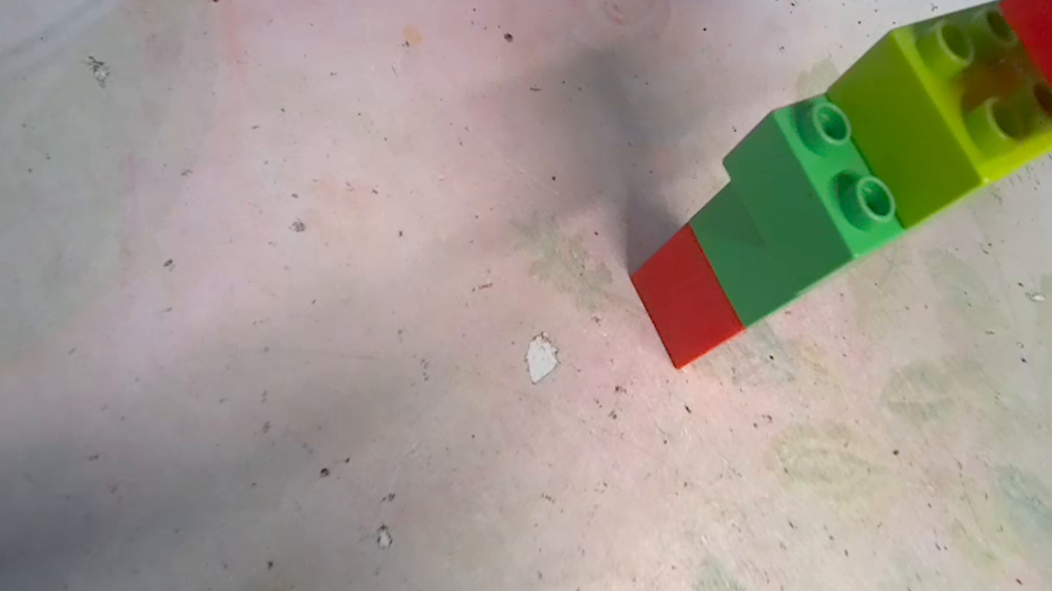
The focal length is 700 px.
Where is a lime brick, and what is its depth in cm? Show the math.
Position in the image: (948, 102)
Opposite edges: (903, 26), (991, 181)
Apparent size = sqrt((991 - 903)**2 + (181 - 26)**2) = 178 px
Actual size ~ 3.1 cm
Distance = focal length * actual size / apparent size = 700 * 3.1 / 178 = 12.2 cm
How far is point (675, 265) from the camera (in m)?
0.202
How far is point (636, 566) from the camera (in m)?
0.191
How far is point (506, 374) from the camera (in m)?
0.196
